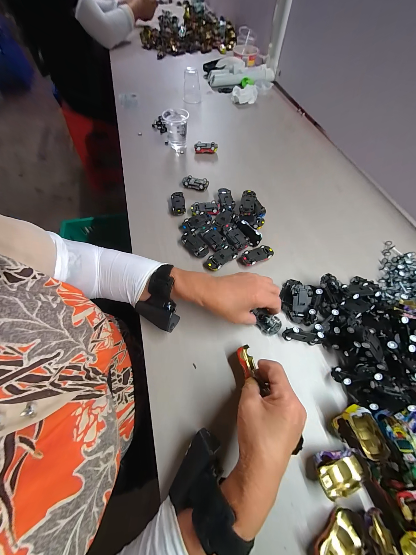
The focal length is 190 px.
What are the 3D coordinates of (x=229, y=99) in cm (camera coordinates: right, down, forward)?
(7.3, -61.1, 66.4)

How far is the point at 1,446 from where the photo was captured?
143 mm

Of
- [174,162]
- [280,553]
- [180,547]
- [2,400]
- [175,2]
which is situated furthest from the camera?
[175,2]

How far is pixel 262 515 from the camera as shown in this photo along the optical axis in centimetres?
17.6

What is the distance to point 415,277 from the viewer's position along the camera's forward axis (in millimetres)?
361

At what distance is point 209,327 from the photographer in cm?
32.7

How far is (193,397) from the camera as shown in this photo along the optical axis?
0.281 meters

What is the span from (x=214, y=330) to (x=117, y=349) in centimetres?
17.9

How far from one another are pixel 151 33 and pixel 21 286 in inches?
48.83

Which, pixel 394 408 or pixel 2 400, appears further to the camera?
pixel 394 408

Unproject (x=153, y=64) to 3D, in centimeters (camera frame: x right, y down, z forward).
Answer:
(-22.1, -86.5, 78.6)

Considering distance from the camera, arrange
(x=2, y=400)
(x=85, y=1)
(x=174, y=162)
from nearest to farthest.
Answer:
1. (x=2, y=400)
2. (x=174, y=162)
3. (x=85, y=1)

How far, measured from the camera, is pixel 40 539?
0.475 feet

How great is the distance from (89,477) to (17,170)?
2.215 metres

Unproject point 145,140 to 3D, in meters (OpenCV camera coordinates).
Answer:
(-0.185, -0.408, 0.574)

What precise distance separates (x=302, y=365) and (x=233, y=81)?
934 mm

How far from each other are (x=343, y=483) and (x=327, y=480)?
0.065ft

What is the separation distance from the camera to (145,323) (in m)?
0.317

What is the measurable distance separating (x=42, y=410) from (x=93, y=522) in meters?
0.119

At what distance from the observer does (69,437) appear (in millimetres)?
184

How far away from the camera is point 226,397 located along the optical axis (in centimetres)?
28.6

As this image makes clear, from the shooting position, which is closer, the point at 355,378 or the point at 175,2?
the point at 355,378

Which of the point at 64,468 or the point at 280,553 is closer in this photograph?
the point at 64,468
